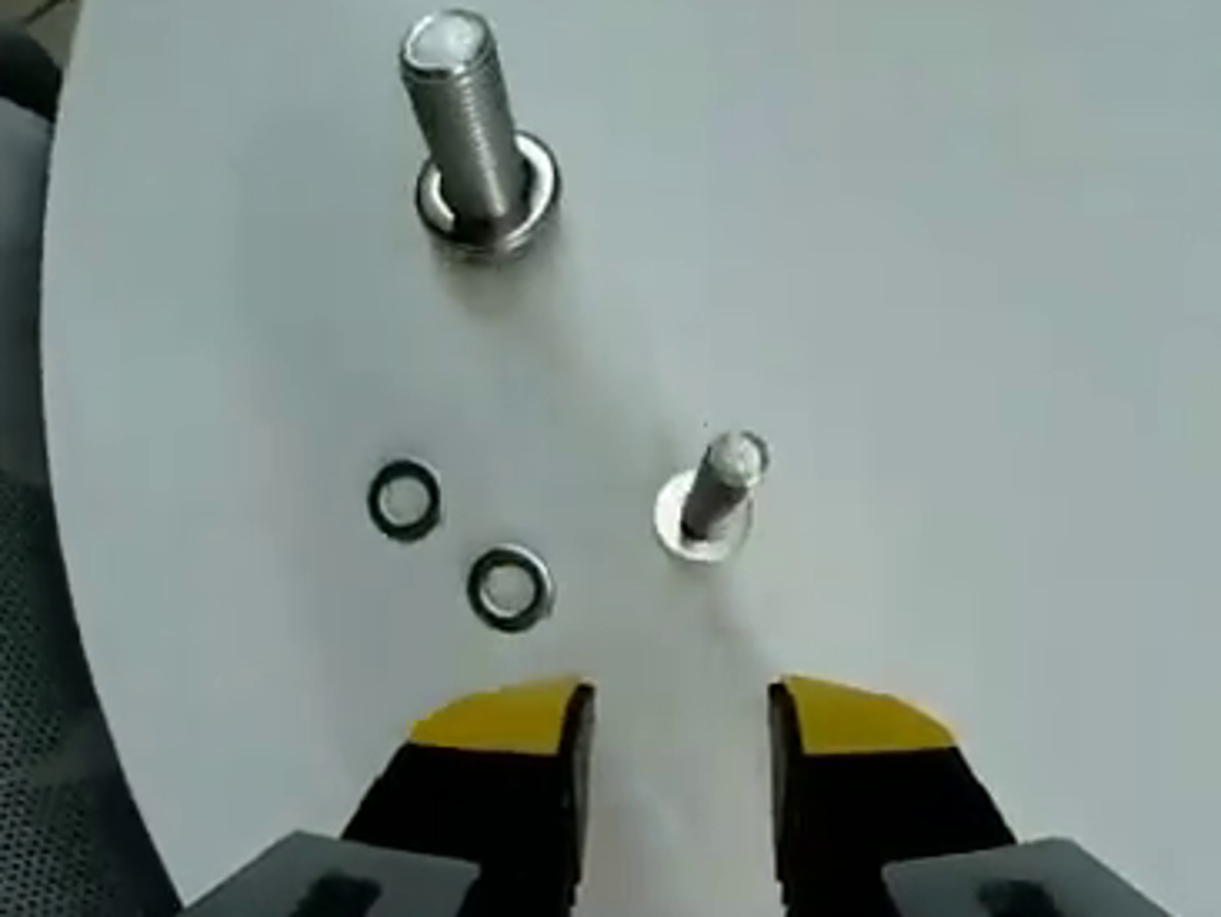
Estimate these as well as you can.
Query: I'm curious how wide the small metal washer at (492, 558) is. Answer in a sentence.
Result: Measured across, the small metal washer at (492, 558) comes to 1.9 cm.
